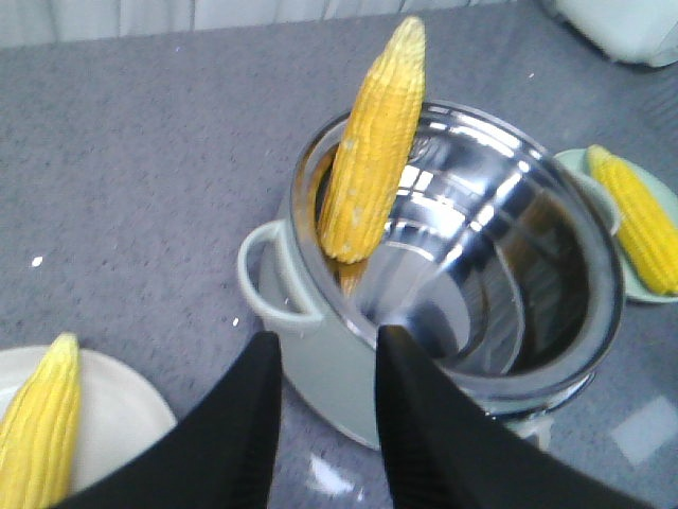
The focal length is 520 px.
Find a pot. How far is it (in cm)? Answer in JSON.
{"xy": [495, 264], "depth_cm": 44.3}
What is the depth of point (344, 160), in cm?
35.8
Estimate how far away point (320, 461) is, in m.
0.37
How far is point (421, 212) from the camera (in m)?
0.46
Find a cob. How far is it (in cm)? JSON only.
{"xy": [373, 151], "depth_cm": 34.3}
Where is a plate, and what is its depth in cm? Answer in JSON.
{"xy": [125, 416], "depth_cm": 34.5}
